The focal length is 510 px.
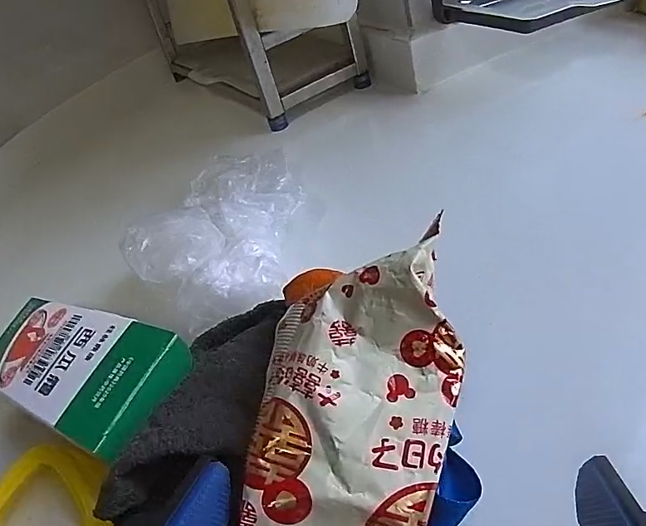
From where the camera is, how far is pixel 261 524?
10.4 centimetres

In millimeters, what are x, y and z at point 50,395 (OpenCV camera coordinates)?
(-103, 44, 166)

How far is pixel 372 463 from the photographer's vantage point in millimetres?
105

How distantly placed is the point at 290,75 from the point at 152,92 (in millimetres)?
212

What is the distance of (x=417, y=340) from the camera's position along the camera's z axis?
11.7 centimetres

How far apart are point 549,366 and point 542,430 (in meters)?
0.025

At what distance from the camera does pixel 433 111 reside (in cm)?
30.4

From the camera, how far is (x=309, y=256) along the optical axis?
0.762 feet

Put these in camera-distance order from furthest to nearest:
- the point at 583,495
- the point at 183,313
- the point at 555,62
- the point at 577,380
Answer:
the point at 555,62 → the point at 183,313 → the point at 577,380 → the point at 583,495

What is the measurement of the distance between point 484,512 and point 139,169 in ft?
1.046

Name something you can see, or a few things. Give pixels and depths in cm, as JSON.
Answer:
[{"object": "dark cloth", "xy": [207, 390], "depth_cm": 14.2}, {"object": "red-patterned snack bag", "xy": [357, 432], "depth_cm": 10.9}]

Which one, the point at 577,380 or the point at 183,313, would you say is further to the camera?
the point at 183,313

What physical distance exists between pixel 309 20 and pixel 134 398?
0.196 metres

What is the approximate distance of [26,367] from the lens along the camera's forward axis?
187 millimetres

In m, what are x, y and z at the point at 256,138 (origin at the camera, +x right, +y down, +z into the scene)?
(-0.045, -0.083, 0.333)

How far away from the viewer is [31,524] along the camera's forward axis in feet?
0.548

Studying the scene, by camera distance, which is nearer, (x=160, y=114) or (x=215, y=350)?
(x=215, y=350)

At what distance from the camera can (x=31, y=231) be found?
0.344 m
